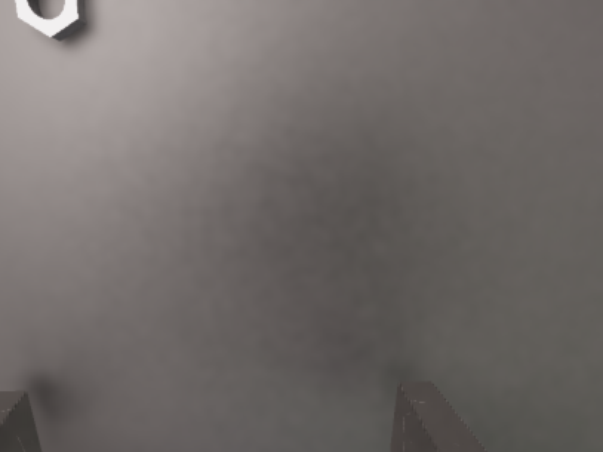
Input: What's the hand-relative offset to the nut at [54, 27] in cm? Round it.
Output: 2 to the left, 7 up, 1 forward
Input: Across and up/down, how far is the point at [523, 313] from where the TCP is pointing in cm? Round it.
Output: 7 to the right, 2 up
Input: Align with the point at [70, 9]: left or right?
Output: left
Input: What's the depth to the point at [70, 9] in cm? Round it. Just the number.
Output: 7
